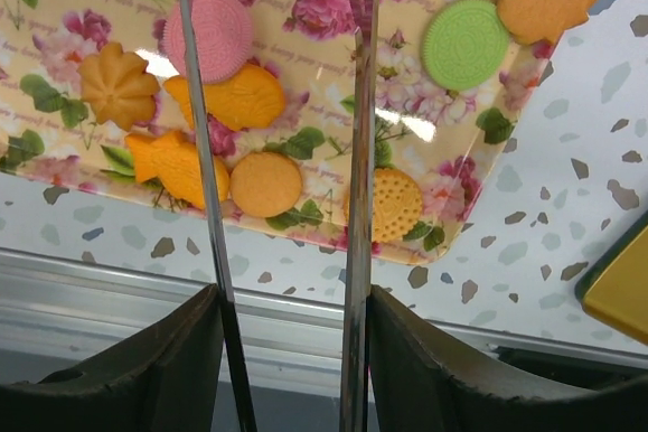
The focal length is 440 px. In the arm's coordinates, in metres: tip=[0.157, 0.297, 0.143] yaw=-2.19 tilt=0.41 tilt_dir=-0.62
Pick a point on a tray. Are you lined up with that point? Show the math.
Tray: at (17, 45)
Spot straight below the gripper: (296, 179)
Error right in the image: about -0.145 m
Error up in the image: about 0.073 m
Image right, in the arm's axes = (cos(yaw), sin(yaw)) = (cos(-2.19), sin(-2.19)) = (-0.580, -0.814)
Image up, in the arm's axes = (-sin(yaw), cos(yaw)) = (0.814, -0.580)
Move = error right * image right + error up * image up = -0.145 * (-0.580, -0.814) + 0.073 * (0.814, -0.580) = (0.144, 0.076) m
Goal = tip + move = (0.157, 0.297) + (0.144, 0.076) = (0.301, 0.373) m
Distance to move = sqrt(0.144^2 + 0.076^2) = 0.163 m
Lined up (within 0.02 m)? 0.163 >= 0.02, so no
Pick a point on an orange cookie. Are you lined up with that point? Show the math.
Orange cookie: at (265, 179)
Spot straight below the gripper: (296, 179)
Error right in the image: about -0.017 m
Error up in the image: about 0.000 m
Image right, in the arm's axes = (cos(yaw), sin(yaw)) = (cos(-2.19), sin(-2.19)) = (-0.580, -0.814)
Image up, in the arm's axes = (-sin(yaw), cos(yaw)) = (0.814, -0.580)
Move = error right * image right + error up * image up = -0.017 * (-0.580, -0.814) + 0.000 * (0.814, -0.580) = (0.010, 0.014) m
Goal = tip + move = (0.157, 0.297) + (0.010, 0.014) = (0.167, 0.311) m
Distance to move = sqrt(0.010^2 + 0.014^2) = 0.017 m
Lined up (within 0.02 m)? 0.017 < 0.02, so yes
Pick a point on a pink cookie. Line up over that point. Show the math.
Pink cookie: at (221, 20)
Spot straight below the gripper: (296, 179)
Error right in the image: about -0.035 m
Error up in the image: about 0.084 m
Image right, in the arm's axes = (cos(yaw), sin(yaw)) = (cos(-2.19), sin(-2.19)) = (-0.580, -0.814)
Image up, in the arm's axes = (-sin(yaw), cos(yaw)) = (0.814, -0.580)
Move = error right * image right + error up * image up = -0.035 * (-0.580, -0.814) + 0.084 * (0.814, -0.580) = (0.089, -0.020) m
Goal = tip + move = (0.157, 0.297) + (0.089, -0.020) = (0.246, 0.277) m
Distance to move = sqrt(0.089^2 + (-0.020)^2) = 0.091 m
Lined up before the move (within 0.02 m)? 0.091 >= 0.02, so no
